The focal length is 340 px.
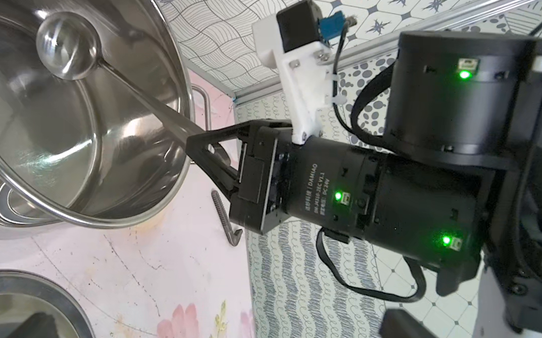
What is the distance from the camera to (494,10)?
75.0 cm

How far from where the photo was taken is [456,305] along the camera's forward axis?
2.293ft

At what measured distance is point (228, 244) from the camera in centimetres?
73.7

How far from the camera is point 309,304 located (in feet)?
2.67

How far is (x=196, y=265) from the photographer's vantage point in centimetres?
62.2

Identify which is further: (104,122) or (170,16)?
(170,16)

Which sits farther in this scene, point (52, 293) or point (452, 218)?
point (52, 293)

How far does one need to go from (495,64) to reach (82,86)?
45.7 centimetres

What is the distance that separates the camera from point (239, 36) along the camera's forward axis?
0.71 metres

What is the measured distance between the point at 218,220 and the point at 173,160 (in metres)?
0.36

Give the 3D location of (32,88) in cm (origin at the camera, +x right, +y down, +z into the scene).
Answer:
(-29.5, -9.2, 37.3)

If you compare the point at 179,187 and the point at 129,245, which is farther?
the point at 129,245

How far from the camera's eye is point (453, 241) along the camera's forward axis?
20.3 cm

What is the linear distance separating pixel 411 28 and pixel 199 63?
1.588 feet

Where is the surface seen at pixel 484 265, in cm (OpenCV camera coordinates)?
(12.5, 5.3, 23.4)

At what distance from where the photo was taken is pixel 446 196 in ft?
0.67

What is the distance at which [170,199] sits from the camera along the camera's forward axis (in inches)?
12.81

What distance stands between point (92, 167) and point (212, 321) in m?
0.35

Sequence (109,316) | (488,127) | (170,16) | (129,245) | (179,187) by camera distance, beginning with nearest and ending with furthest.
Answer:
1. (488,127)
2. (179,187)
3. (109,316)
4. (129,245)
5. (170,16)

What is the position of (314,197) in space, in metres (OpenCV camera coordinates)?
(0.026, 0.016, 0.230)

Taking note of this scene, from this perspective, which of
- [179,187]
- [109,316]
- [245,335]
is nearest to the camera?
[179,187]

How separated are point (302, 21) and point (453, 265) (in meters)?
0.16

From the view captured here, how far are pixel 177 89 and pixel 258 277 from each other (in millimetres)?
584
